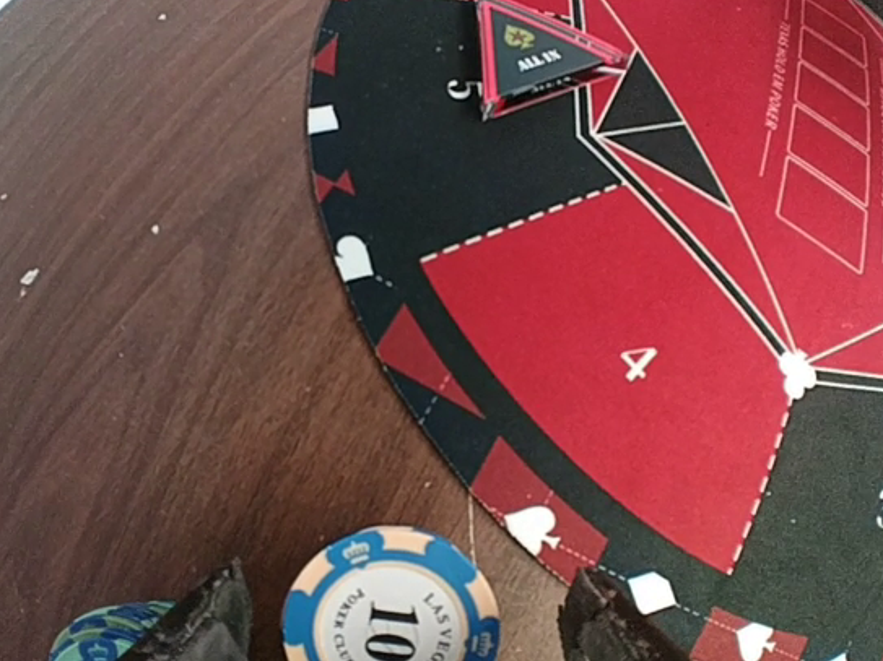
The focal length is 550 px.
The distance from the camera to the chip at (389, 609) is 9 cm.
